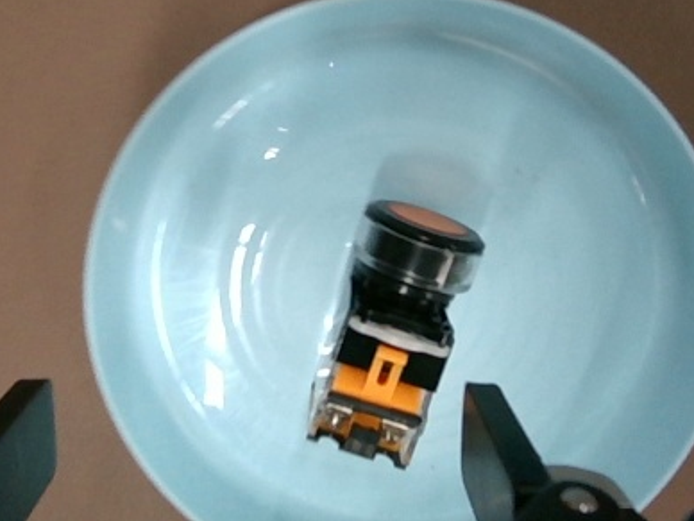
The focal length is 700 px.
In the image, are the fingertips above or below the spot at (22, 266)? below
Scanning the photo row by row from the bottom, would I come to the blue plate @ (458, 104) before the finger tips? no
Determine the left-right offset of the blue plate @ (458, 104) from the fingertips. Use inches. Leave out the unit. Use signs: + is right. 2.2
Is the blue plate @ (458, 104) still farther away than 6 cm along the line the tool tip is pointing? no
